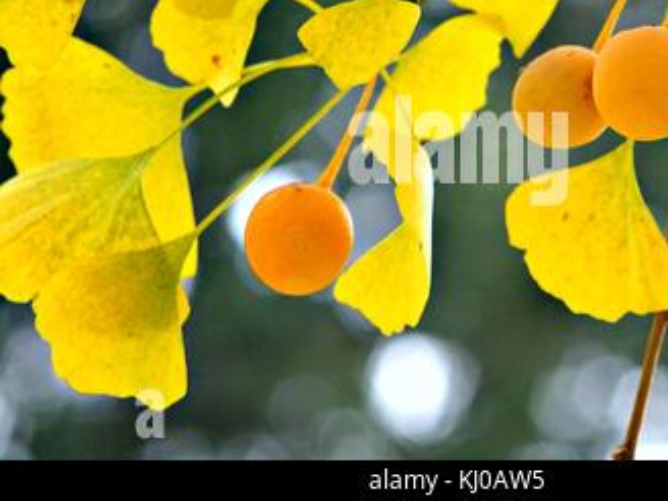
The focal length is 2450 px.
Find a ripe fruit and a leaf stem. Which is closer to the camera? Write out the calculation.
Ripe fruit: pixel (648, 82), depth ≈ 51.6 cm
Leaf stem: pixel (237, 86), depth ≈ 57.4 cm
Comparison: 51.6 < 57.4
Closer: ripe fruit
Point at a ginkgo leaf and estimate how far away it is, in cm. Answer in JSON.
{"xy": [198, 33], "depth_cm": 57.0}
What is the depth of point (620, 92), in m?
0.521
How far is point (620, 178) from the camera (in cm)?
58.6
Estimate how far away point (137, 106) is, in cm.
60.1
